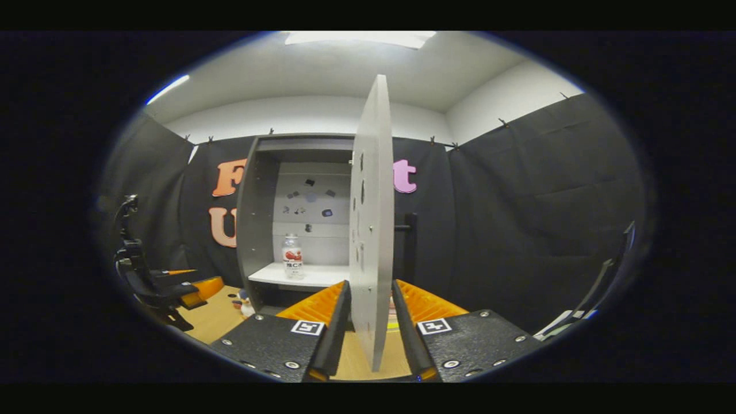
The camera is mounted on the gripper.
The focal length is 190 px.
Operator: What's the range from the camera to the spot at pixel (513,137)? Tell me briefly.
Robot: Looks like 74.3 centimetres.
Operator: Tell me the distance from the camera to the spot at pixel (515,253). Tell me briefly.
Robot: Estimated at 72.0 centimetres.
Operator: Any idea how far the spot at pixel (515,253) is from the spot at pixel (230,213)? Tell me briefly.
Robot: Somewhere around 162.1 centimetres.
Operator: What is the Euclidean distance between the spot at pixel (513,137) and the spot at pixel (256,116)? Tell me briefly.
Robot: Approximately 214.2 centimetres.
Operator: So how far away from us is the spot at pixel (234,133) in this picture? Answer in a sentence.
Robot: I'd say 127.0 centimetres.
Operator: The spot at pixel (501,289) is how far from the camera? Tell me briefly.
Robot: Somewhere near 74.3 centimetres.
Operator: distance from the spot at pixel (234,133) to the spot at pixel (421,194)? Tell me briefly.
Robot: Roughly 180.2 centimetres.
